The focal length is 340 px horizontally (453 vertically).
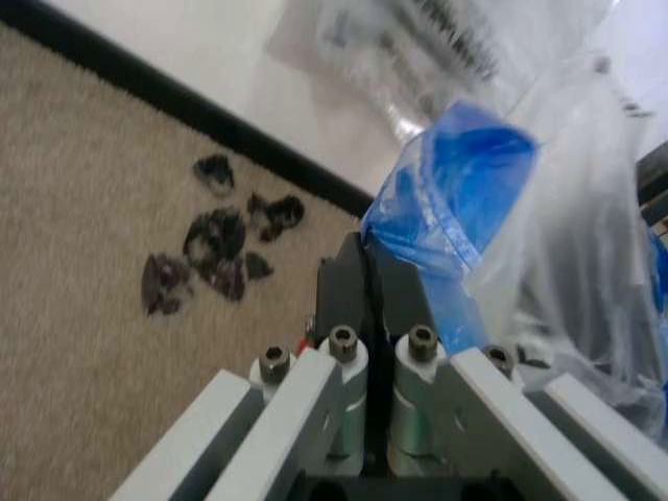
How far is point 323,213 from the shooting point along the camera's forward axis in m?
0.620

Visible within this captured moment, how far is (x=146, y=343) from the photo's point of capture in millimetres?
378

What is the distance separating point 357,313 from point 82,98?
1.652 ft

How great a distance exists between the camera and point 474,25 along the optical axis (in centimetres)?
39.1

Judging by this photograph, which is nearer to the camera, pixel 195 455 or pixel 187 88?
pixel 195 455

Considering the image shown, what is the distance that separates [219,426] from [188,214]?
44.1cm

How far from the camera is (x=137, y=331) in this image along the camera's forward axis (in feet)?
1.237

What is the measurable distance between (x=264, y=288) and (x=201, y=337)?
0.105 metres

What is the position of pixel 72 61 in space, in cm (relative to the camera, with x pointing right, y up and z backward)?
(-34.6, 18.9, -44.3)

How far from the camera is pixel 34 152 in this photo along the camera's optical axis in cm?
38.2

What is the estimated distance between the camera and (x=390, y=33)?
1.370 feet

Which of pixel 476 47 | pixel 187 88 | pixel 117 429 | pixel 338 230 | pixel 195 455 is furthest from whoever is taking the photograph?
pixel 338 230

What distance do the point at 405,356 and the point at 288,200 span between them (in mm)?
510

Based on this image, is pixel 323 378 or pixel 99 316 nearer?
pixel 323 378

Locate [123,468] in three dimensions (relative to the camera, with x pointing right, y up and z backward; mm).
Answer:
(-204, -157, -326)

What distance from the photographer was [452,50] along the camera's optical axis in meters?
0.410

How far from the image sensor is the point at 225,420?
6.8cm

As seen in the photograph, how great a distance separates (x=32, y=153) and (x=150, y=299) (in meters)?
0.178

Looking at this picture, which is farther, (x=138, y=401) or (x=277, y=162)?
(x=277, y=162)

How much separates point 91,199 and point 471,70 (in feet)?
1.550

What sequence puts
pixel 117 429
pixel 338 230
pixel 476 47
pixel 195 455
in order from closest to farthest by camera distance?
pixel 195 455
pixel 117 429
pixel 476 47
pixel 338 230

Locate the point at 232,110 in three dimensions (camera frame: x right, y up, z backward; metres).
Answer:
(-0.153, 0.161, -0.509)

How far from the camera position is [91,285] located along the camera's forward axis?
0.367m
